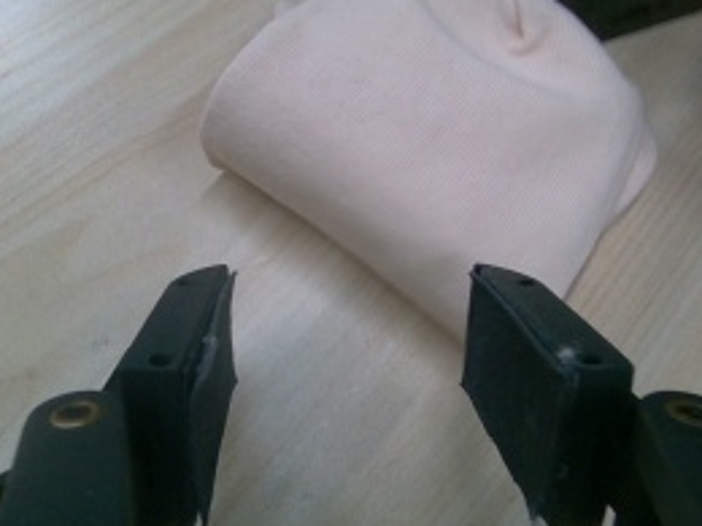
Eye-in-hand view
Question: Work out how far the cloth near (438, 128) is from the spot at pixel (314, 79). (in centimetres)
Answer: That's roughly 2.6cm.

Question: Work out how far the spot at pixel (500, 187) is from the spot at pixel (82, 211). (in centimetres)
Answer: That's roughly 9.5cm.

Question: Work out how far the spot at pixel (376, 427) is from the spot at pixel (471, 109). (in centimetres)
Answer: That's roughly 6.5cm.

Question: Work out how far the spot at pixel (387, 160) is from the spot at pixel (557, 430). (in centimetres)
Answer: That's roughly 5.0cm.

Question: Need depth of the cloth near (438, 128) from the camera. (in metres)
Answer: It's 0.102m away.

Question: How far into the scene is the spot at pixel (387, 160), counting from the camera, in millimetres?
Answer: I'd estimate 100mm.

